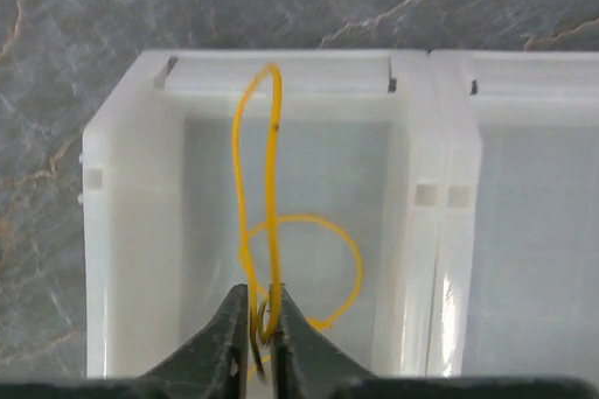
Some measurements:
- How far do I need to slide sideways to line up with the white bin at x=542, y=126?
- Right by 12.5 cm
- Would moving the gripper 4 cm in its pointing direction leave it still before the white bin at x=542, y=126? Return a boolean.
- True
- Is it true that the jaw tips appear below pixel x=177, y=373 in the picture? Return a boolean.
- False
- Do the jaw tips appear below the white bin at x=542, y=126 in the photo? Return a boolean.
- True
